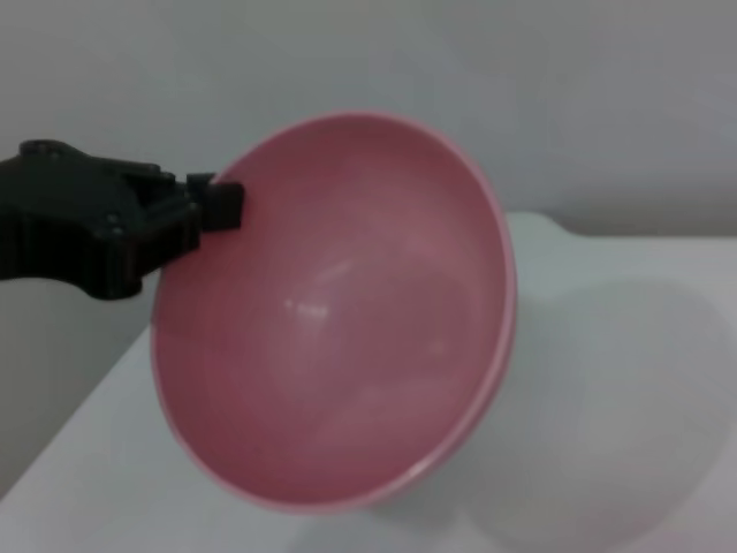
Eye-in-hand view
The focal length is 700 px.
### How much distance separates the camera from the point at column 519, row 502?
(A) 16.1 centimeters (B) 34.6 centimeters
B

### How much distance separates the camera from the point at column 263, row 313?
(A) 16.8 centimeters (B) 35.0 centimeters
B

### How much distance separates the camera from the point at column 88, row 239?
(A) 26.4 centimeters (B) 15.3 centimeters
A

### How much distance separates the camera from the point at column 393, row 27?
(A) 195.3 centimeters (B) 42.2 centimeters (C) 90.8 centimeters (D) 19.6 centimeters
B

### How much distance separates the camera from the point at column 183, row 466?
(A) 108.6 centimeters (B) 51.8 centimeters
B

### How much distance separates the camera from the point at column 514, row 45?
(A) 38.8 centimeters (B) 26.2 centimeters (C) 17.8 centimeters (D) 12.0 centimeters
A

